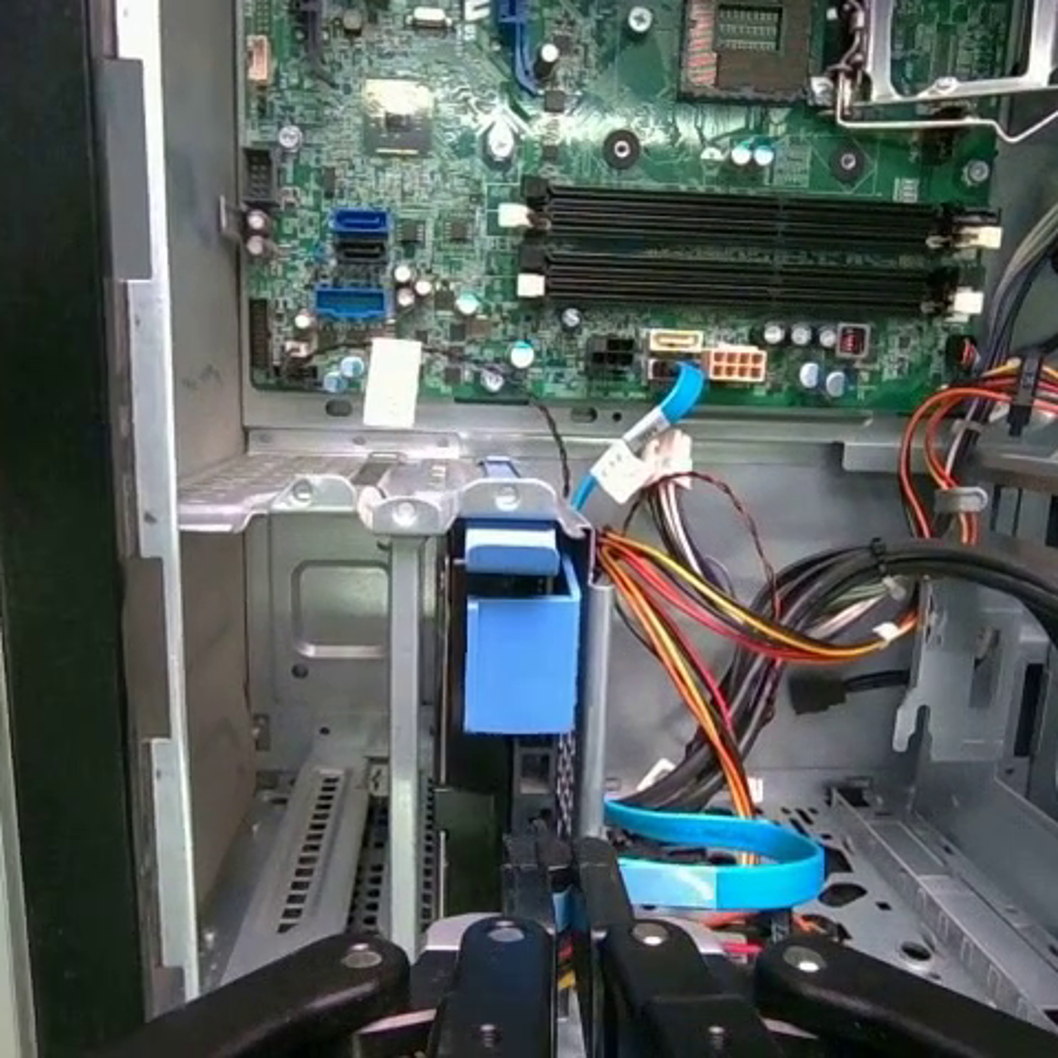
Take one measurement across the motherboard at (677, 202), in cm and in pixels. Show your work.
Real size ~ 24.0 cm
Edge pixels: (244, 195), (987, 208)
Apparent size = sqrt((987 - 244)**2 + (208 - 195)**2) = 743 px
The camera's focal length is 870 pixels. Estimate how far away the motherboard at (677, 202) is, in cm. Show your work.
Depth = focal length * real size / apparent size = 870 * 24.0 / 743 = 28.1 cm
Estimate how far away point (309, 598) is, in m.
0.320
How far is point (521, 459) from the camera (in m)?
0.309
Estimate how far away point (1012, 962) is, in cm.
24.2
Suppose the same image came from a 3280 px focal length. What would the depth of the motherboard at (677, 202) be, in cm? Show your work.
Depth = focal length * real size / apparent size = 3280 * 24.0 / 743 = 105.9 cm
